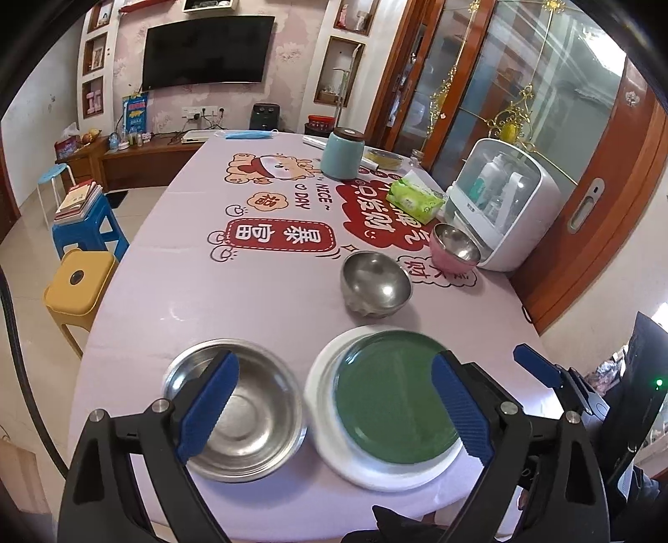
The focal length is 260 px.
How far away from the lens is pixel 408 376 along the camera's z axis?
29.7 centimetres

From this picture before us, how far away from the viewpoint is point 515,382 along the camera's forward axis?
0.36 m

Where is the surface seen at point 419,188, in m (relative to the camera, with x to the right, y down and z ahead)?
(0.230, -0.253, 0.621)

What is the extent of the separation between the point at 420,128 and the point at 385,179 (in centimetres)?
64.5

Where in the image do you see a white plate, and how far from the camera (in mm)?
(325,438), 241 mm

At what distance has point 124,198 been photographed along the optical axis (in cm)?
152.4

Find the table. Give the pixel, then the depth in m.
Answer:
[250, 300], 0.361 m

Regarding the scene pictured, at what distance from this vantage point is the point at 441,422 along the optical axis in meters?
0.26

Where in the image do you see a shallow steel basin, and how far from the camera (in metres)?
(259, 417), 0.257 metres

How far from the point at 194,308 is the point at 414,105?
1.44m

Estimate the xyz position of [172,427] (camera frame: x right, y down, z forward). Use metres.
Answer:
(-0.055, 0.049, 0.065)

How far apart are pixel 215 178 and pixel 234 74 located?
1709 mm

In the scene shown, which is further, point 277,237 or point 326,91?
point 326,91

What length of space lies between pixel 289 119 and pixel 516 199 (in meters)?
2.03

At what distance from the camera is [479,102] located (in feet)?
2.10

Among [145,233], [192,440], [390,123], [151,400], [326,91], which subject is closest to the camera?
[192,440]

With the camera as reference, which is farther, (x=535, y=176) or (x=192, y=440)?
(x=535, y=176)

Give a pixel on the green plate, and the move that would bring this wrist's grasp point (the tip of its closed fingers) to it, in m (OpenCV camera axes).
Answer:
(392, 397), offset (0.071, 0.100, 0.148)

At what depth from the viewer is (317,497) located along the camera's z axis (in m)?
0.21

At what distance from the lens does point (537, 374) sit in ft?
0.54

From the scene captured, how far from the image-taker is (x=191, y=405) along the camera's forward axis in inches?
2.97
